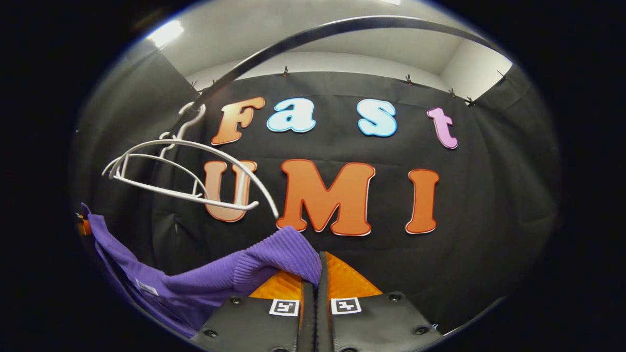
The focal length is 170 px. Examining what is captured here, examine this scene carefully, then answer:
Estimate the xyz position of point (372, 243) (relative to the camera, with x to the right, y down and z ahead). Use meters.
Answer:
(0.231, 0.294, 0.563)

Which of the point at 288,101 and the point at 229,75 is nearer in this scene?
the point at 229,75

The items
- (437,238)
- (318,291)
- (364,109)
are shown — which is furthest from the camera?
(364,109)

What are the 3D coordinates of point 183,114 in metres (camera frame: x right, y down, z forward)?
(-0.254, -0.140, 0.230)

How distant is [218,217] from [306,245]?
731 millimetres

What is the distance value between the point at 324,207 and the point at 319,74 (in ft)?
2.747

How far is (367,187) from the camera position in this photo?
24.40 inches

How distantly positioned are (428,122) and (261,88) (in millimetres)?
950

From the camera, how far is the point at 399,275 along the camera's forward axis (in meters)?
0.504

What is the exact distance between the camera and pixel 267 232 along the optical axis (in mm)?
632

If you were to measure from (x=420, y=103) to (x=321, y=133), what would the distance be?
0.590 metres

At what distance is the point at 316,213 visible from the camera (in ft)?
2.037

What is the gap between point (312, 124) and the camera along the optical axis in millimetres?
717

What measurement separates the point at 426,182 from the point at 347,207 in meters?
0.367

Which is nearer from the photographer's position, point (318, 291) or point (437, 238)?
point (318, 291)

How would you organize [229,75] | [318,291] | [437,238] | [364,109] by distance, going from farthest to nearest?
[364,109] → [437,238] → [229,75] → [318,291]

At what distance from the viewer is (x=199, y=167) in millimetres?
734

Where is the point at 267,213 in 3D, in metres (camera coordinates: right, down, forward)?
(-0.188, 0.172, 0.650)

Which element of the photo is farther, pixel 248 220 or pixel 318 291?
pixel 248 220

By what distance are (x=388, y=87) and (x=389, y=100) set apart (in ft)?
0.406

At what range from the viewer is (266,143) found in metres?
0.722

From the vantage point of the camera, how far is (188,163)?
70.5 centimetres

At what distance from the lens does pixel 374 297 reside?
6.2cm
